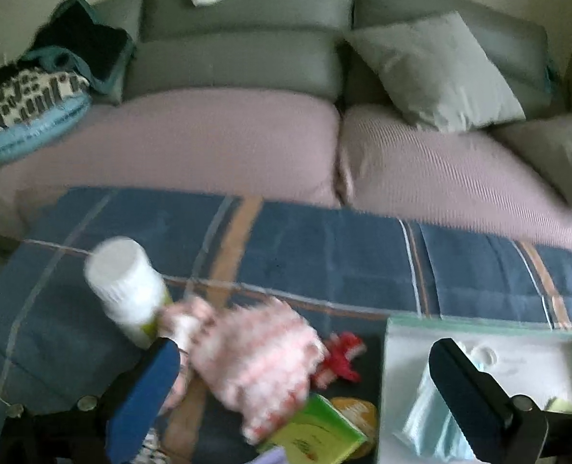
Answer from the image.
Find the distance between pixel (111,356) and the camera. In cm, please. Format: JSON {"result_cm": 21.9}
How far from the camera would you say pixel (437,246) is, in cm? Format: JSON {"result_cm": 33.3}
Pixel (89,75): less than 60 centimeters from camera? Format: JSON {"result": false}
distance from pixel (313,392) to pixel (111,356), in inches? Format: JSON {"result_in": 7.2}
